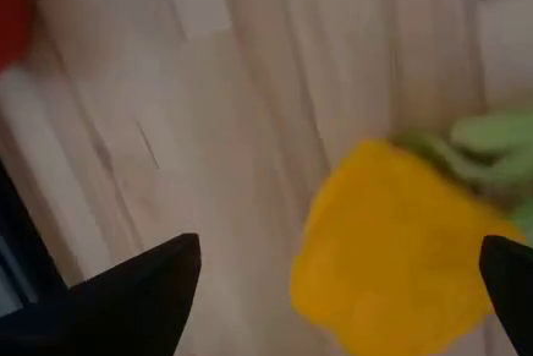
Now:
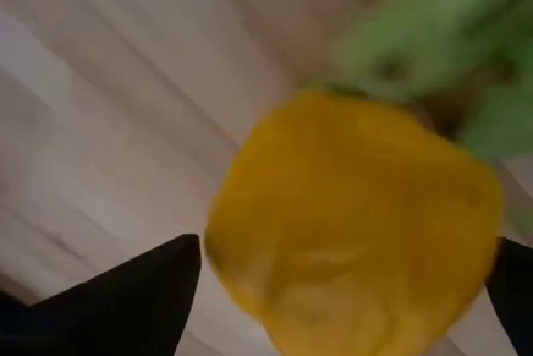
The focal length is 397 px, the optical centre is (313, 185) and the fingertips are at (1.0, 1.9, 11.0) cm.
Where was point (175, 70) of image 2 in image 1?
[313, 68]
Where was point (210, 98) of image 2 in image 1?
[326, 103]
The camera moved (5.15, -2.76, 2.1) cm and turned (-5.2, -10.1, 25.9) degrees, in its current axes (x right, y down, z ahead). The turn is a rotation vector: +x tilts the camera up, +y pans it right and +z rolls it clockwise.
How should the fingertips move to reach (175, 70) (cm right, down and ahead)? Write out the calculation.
Same point in image 1: (313, 68)
Lens distortion: small
With the camera's turn undone = (313, 68) rotated by (5.2, 10.1, -25.9) degrees = (321, 25)
Disparity in x = 321 - 175 = 146 px
Pixels from centre = 321 - 313 = 8 px
Depth = (focal length * move right - pixels from centre * move ahead) / disparity = (397 * 5.15 - 8 * 2.1) / 146 = (2044.55 - 16.8) / 146 = 2027.75 / 146 = 13.9 cm
Right of the camera = (x - centre x) * depth / focal length = (175 - 313) * 13.9 / 397 = -4.8 cm
Down from the camera = (y - centre y) * depth / focal length = (70 - 185) * 13.9 / 397 = -4.0 cm
From the fingertips = (right, down, depth) - fingertips = (-4.8, -4.0, 13.9) - (1.0, 1.9, 11.0) = (-5.8, -5.9, 2.9) cm
Is that point where the fingertips would close? no
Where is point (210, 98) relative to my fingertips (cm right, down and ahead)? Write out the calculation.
Same point in image 1: (326, 103)
Lens distortion: small
With the camera's turn undone = (326, 103) rotated by (5.2, 10.1, -25.9) degrees = (349, 51)
Disparity in x = 349 - 210 = 139 px
Pixels from centre = 349 - 313 = 36 px
Depth = (focal length * move right - pixels from centre * move ahead) / disparity = (397 * 5.15 - 36 * 2.1) / 139 = (2044.55 - 75.6) / 139 = 1968.95 / 139 = 14.2 cm
Right of the camera = (x - centre x) * depth / focal length = (210 - 313) * 14.2 / 397 = -3.7 cm
Down from the camera = (y - centre y) * depth / focal length = (98 - 185) * 14.2 / 397 = -3.1 cm
From the fingertips = (right, down, depth) - fingertips = (-3.7, -3.1, 14.2) - (1.0, 1.9, 11.0) = (-4.7, -5.0, 3.2) cm
Is that point where the fingertips would close? no
